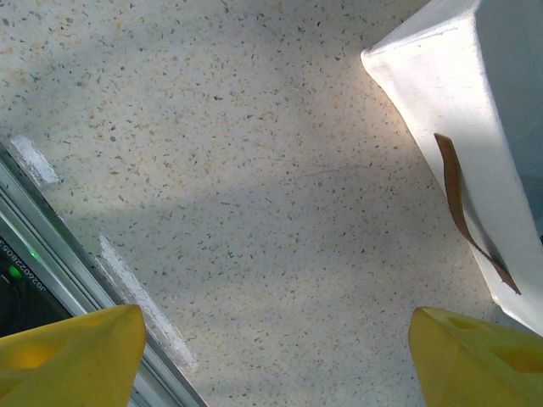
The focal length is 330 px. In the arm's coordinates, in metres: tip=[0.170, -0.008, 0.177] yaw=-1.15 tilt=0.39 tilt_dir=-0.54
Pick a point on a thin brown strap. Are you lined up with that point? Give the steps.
Thin brown strap: pixel (451, 164)
Where the gripper would land: (204, 196)
Error right in the picture ~ 0.177 m
Error up in the picture ~ 0.023 m
Picture right, in the arm's axes = (cos(yaw), sin(yaw)) = (cos(-1.15), sin(-1.15)) = (0.408, -0.913)
Picture up, in the arm's axes = (-sin(yaw), cos(yaw)) = (0.913, 0.408)
Move = error right * picture right + error up * picture up = 0.177 * (0.408, -0.913) + 0.023 * (0.913, 0.408) = (0.093, -0.152) m
Target = tip + move = (0.170, -0.008) + (0.093, -0.152) = (0.263, -0.160) m
Length of the move = sqrt(0.093**2 + (-0.152)**2) = 0.178 m
Lined up (within 0.02 m)? 0.178 >= 0.02, so no
